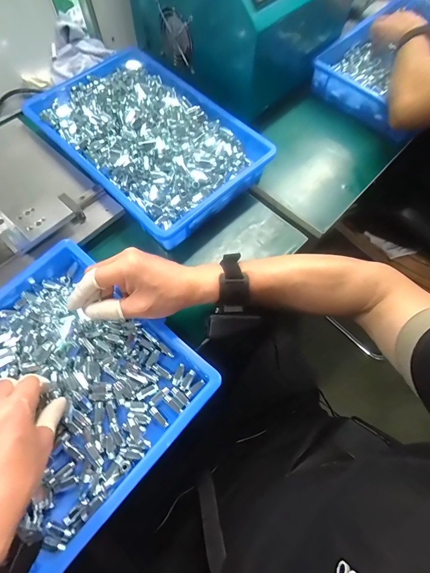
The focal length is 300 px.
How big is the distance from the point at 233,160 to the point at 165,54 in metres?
0.280

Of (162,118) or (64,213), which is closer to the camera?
(64,213)

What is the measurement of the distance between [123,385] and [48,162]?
0.390 m

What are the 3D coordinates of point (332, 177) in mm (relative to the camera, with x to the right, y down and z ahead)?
(208, -193, 524)

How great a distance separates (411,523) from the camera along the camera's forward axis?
0.210 meters

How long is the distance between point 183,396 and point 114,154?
37.2 cm

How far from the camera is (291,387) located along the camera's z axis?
1.722 feet

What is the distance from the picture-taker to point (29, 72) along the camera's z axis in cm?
53.4

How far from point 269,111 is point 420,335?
0.492 m

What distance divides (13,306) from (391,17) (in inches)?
35.84

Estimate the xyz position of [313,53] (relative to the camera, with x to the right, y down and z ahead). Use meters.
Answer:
(0.201, -0.476, 0.602)

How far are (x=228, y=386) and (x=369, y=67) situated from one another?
2.378 feet

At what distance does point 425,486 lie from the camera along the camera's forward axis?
0.734 feet

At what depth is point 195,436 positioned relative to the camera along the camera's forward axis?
0.551 m

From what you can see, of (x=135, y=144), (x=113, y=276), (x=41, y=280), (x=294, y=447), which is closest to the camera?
(x=113, y=276)

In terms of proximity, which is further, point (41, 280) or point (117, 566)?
point (117, 566)

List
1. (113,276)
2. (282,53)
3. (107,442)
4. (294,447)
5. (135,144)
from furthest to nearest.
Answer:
(282,53)
(294,447)
(135,144)
(107,442)
(113,276)

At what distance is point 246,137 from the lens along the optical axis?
48.5cm

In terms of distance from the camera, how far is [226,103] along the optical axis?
2.104 feet

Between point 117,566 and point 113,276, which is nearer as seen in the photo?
point 113,276

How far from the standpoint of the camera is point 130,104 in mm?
484

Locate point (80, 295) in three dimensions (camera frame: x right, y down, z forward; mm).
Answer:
(-143, 9, 316)

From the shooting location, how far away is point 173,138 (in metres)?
0.486
